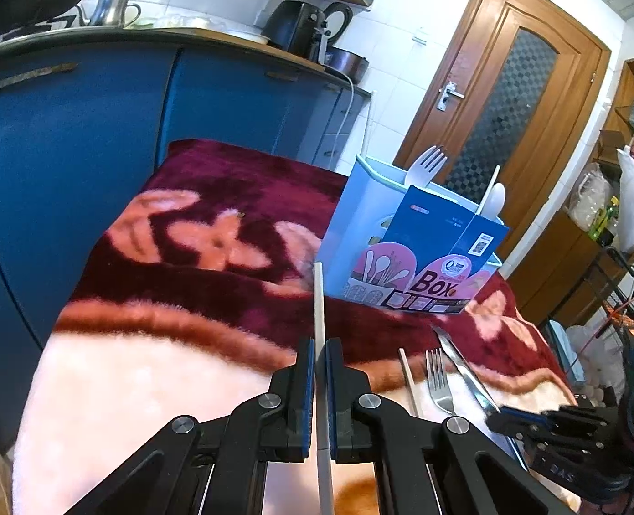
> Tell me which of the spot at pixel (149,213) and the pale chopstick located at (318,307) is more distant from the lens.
spot at pixel (149,213)
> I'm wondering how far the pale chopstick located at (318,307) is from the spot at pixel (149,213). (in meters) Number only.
0.206
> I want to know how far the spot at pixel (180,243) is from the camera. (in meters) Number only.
0.239
